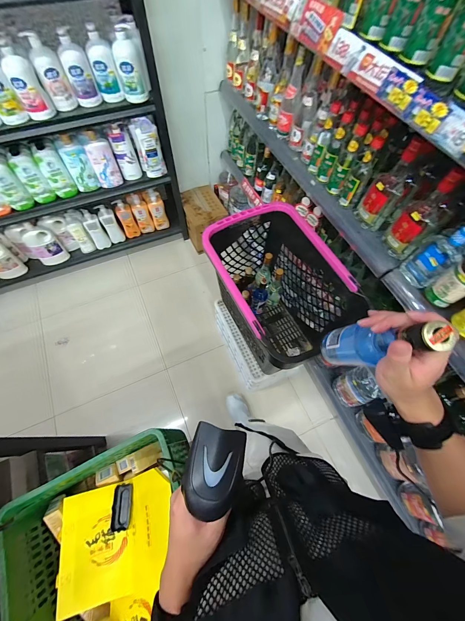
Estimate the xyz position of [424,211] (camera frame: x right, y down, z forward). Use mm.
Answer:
(484, -249, 644)

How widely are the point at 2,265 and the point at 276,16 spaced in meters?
1.64

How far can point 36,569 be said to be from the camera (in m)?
0.61

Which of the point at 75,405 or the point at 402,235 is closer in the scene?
the point at 402,235

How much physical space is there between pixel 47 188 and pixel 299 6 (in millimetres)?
1193

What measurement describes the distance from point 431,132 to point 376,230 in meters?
0.32

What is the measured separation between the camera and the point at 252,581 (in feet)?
0.88

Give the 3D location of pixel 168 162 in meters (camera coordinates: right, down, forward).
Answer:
(-0.338, -0.774, 1.341)

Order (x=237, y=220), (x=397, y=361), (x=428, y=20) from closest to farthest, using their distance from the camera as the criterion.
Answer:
(x=397, y=361)
(x=428, y=20)
(x=237, y=220)

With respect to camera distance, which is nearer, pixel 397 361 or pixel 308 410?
pixel 397 361

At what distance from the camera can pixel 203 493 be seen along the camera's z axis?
0.29m

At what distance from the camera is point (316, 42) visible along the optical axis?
670 mm

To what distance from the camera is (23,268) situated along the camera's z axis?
4.898ft

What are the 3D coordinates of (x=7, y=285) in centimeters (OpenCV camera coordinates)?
(-137.3, -15.0, 155.6)

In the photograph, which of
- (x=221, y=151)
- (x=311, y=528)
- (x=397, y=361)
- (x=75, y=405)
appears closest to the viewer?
(x=397, y=361)

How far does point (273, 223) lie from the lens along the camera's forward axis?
1.07 metres

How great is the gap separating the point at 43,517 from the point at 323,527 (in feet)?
2.53

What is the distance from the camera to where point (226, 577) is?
0.931 feet

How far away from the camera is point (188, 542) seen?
12.31 inches

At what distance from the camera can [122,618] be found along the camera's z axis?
2.114ft

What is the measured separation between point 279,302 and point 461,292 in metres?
0.72

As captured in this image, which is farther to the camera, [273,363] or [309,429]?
[309,429]

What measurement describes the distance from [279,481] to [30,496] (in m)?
0.60
